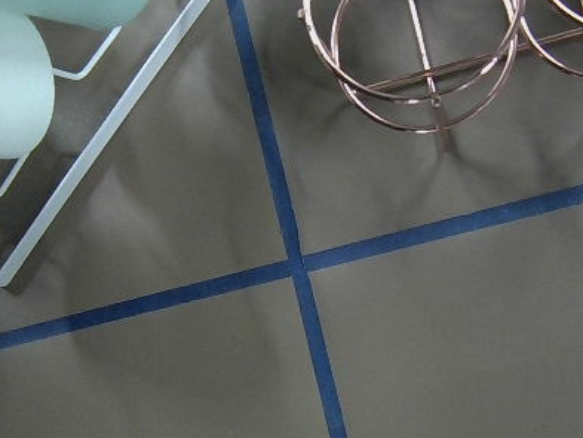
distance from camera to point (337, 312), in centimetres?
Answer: 38.8 cm
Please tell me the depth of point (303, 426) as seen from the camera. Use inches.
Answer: 15.3 in
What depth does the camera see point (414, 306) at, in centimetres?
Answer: 37.7 cm
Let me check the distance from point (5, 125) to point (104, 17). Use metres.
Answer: 0.067 m
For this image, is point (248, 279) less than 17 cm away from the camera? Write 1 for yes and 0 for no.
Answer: 0
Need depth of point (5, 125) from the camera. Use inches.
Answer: 12.9 in
